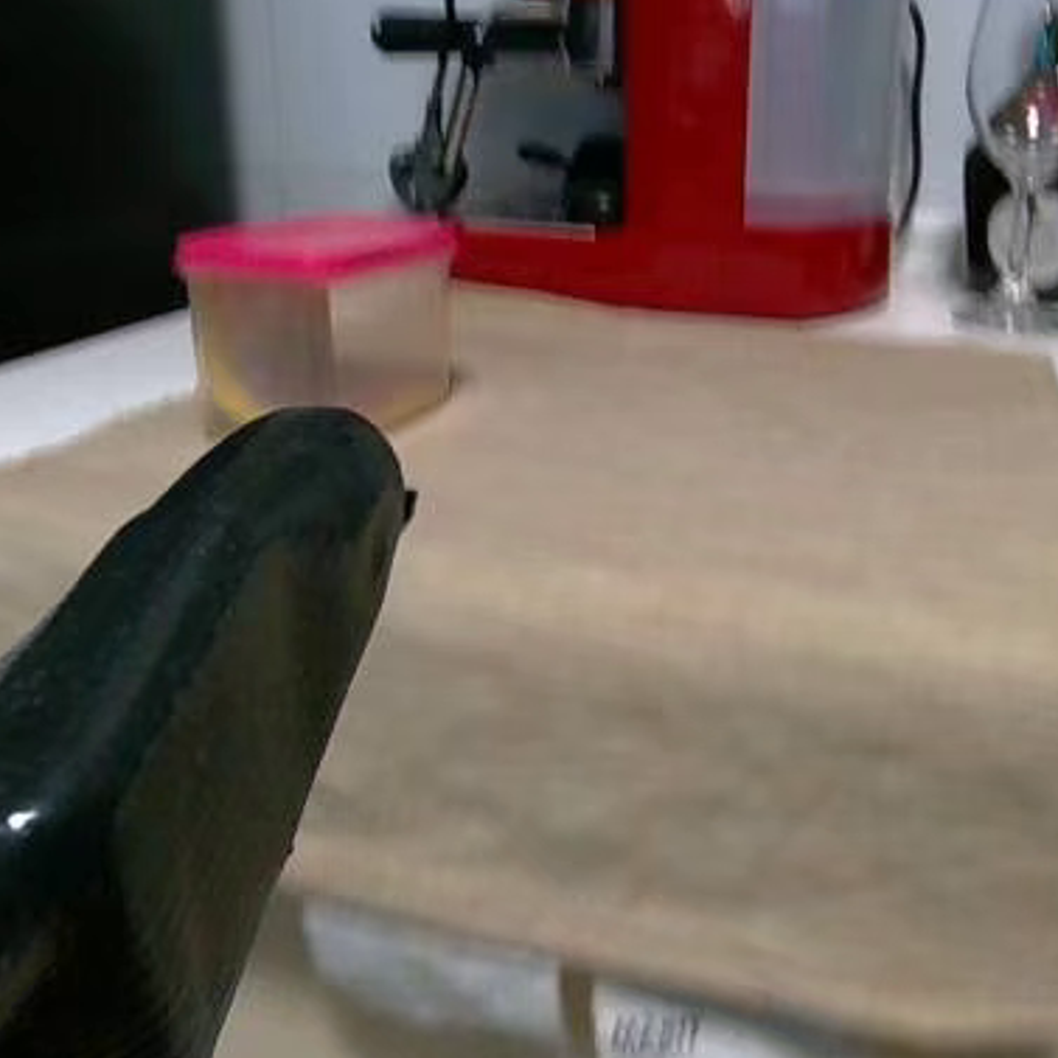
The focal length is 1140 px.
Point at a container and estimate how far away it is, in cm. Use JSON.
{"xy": [318, 321], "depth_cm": 35.2}
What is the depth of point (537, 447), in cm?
37.8
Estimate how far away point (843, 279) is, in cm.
59.6
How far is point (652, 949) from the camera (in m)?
0.280
